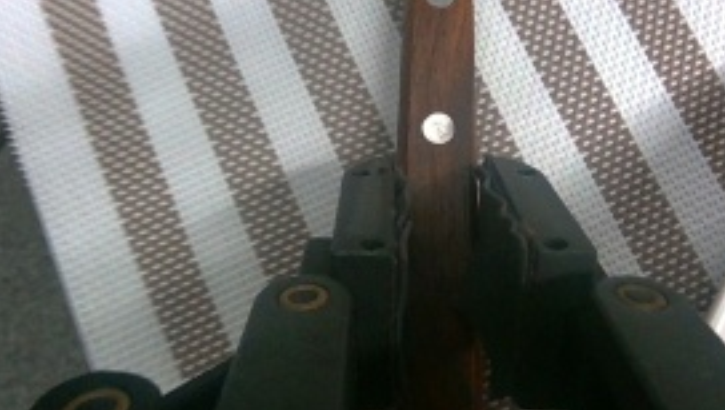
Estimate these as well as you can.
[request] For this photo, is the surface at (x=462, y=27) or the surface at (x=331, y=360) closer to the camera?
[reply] surface at (x=331, y=360)
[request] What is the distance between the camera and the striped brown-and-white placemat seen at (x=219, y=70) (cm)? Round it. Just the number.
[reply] 12
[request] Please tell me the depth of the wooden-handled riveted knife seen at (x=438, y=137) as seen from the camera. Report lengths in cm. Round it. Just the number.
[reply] 10
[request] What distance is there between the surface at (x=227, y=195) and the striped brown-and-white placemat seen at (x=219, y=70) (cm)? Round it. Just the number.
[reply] 3
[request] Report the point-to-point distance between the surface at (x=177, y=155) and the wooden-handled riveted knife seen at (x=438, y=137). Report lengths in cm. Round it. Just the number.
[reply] 6
